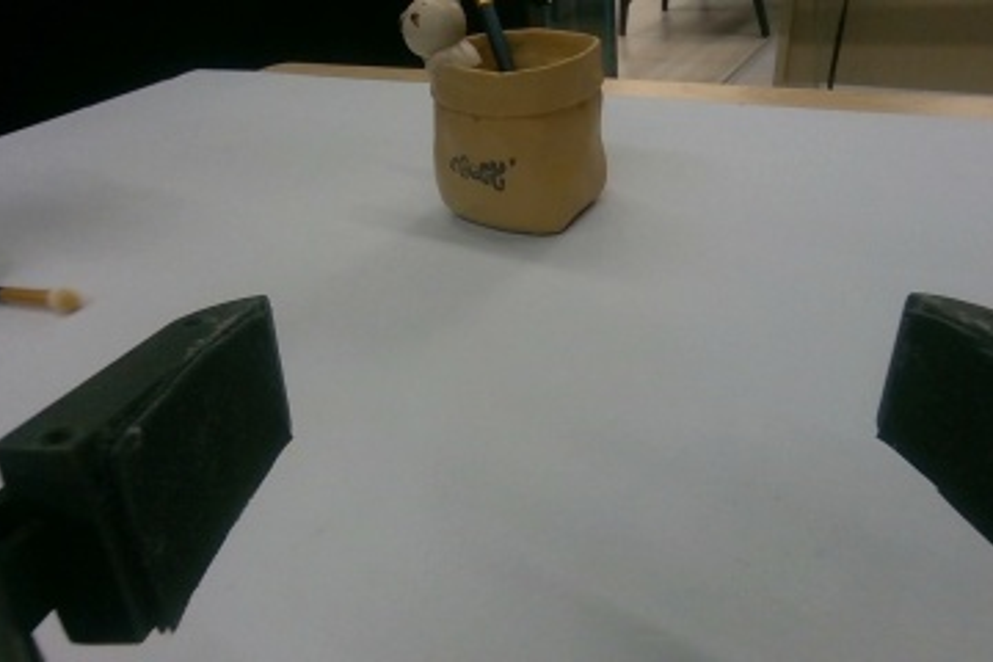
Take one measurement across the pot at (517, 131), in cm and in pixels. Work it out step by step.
True size ≈ 7.7 cm
Edges: (434, 132), (599, 132)
Apparent size = 599 - 434 = 165 px
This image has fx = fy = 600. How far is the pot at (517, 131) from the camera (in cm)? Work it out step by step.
Depth = focal length · true size / apparent size = 600 · 7.7 / 165 = 28.0 cm
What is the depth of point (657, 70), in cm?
273.7
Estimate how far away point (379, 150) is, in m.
0.403
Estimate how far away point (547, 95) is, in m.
0.247
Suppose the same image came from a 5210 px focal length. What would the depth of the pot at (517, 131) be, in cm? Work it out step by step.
Depth = focal length · true size / apparent size = 5210 · 7.7 / 165 = 243.1 cm
